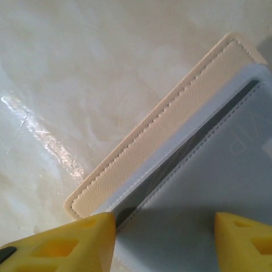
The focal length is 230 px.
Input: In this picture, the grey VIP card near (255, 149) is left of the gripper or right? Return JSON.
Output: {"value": "right"}
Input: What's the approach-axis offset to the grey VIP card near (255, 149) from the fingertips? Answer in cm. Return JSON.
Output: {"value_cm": 1}
